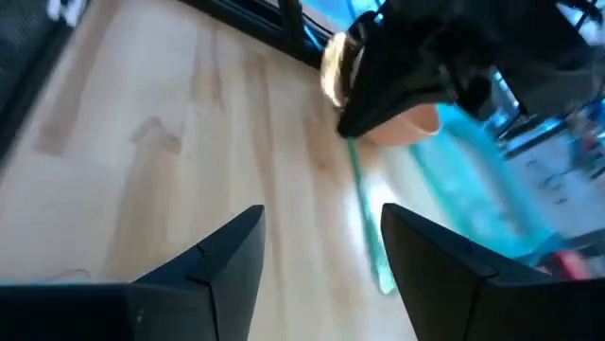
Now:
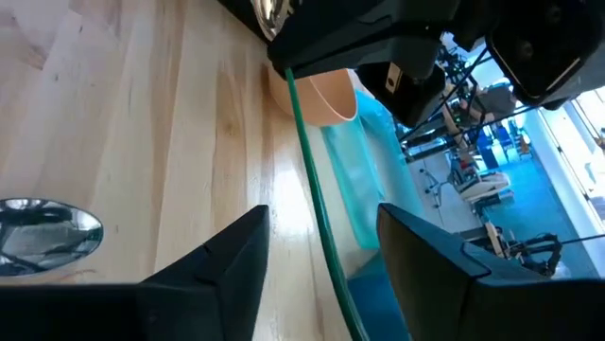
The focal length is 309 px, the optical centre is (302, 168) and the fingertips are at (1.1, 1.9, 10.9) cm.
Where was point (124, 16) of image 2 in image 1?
[224, 93]
